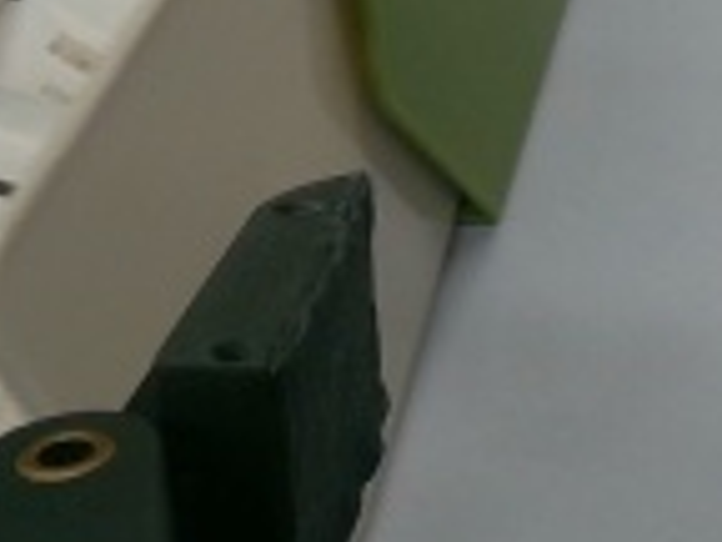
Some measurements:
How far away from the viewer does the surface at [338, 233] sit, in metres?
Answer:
0.092 m
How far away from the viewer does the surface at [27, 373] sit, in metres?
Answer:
0.124 m
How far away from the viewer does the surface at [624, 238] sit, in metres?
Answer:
0.241 m
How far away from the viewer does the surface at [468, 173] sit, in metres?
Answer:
0.233 m
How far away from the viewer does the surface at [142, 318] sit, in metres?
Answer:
0.136 m
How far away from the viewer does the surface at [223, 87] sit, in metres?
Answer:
0.155 m
